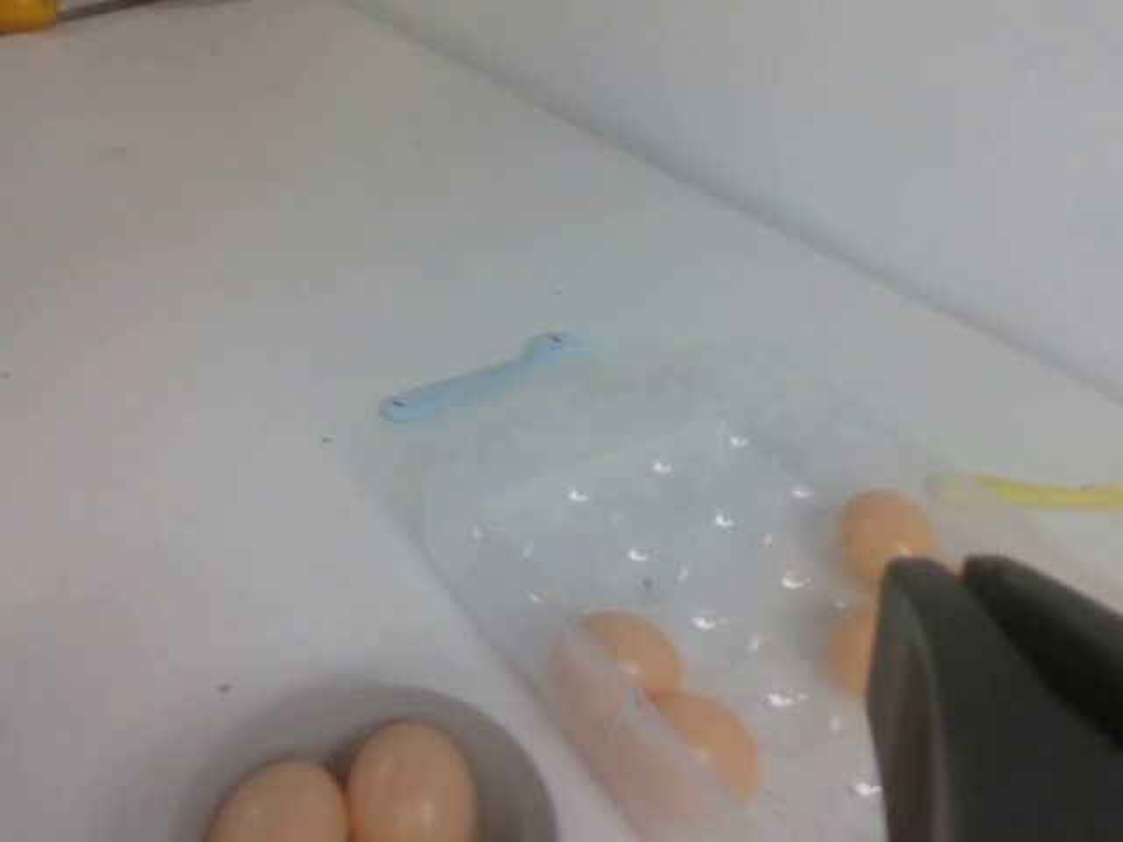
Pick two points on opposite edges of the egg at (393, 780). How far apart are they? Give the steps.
Physical size: about 4.1 cm
Endpoints: (348, 780), (472, 780)
Size in the image = 472 - 348 = 124 px
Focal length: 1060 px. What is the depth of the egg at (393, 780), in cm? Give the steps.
Depth = focal length * physical size / size in the image = 1060 * 4.1 / 124 = 35.0 cm
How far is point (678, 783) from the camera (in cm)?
37.2
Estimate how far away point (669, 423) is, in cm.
60.0
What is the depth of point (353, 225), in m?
0.752
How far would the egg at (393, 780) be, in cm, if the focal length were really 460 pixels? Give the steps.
Depth = focal length * physical size / size in the image = 460 * 4.1 / 124 = 15.2 cm
